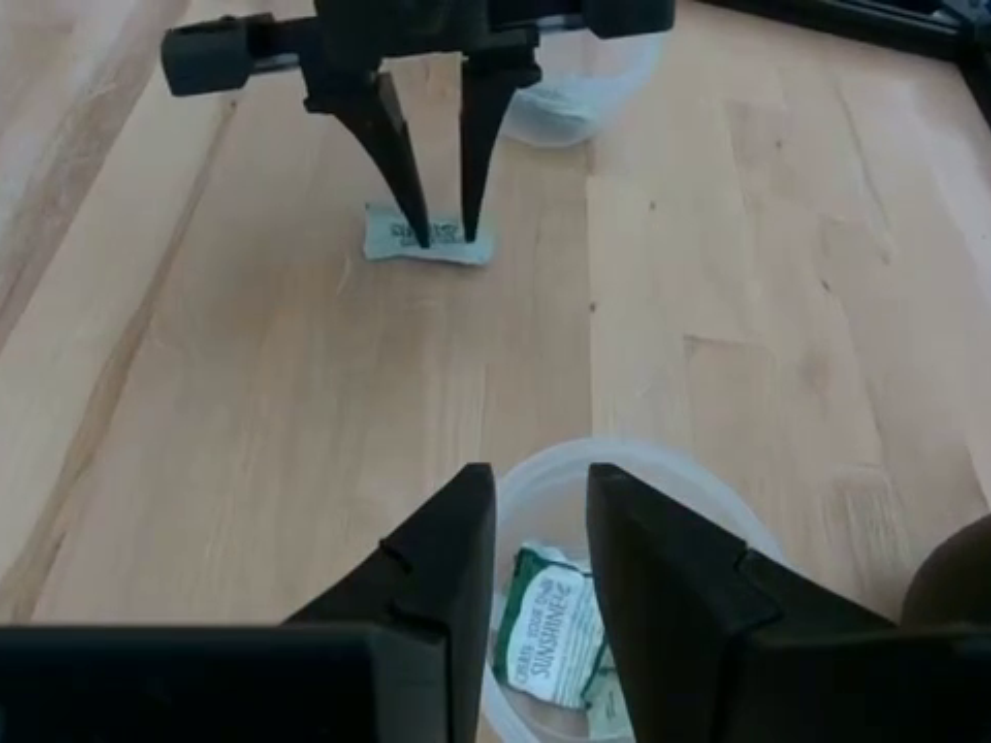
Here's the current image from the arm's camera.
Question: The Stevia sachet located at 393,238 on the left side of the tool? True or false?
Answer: true

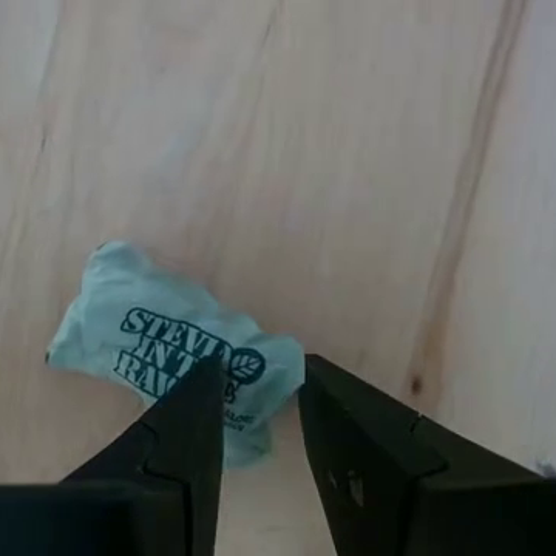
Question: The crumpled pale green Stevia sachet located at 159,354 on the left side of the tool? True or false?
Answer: true

